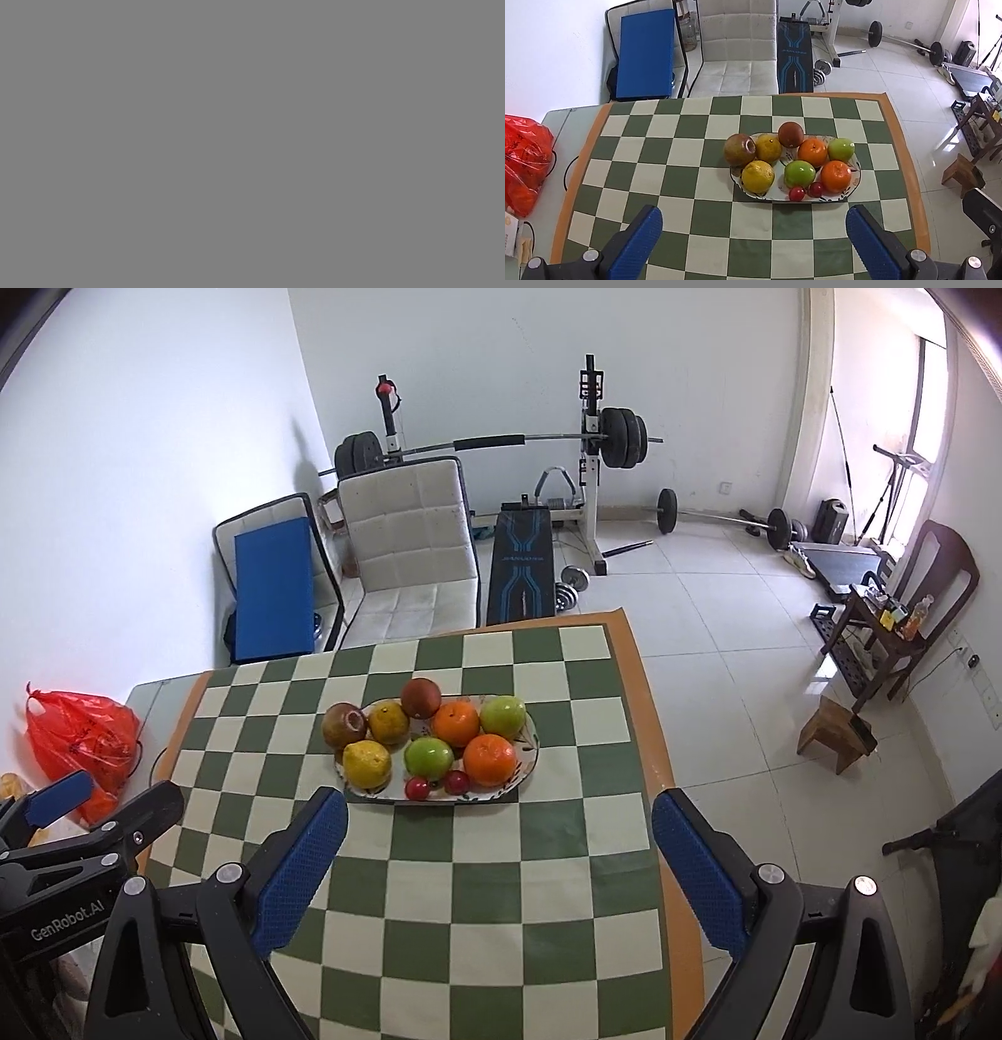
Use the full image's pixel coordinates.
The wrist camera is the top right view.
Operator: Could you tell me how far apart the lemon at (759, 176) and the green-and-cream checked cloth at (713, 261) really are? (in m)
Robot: 0.179
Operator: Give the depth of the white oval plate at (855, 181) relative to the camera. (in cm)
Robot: 43.9
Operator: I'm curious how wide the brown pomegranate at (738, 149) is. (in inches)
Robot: 2.4
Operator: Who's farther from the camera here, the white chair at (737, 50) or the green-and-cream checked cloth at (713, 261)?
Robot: white chair
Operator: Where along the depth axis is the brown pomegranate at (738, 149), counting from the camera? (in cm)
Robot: 42.8
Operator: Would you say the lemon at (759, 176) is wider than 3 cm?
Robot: Yep.
